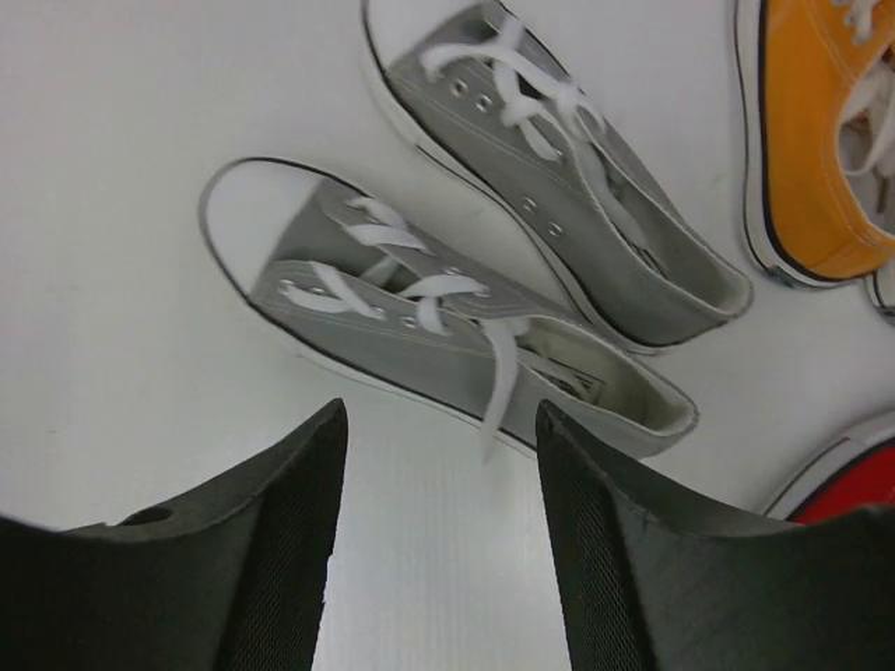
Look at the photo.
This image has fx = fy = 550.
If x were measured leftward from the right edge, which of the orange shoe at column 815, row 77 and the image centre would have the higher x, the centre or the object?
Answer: the centre
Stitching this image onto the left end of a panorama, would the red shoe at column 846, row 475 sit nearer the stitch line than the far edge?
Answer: yes
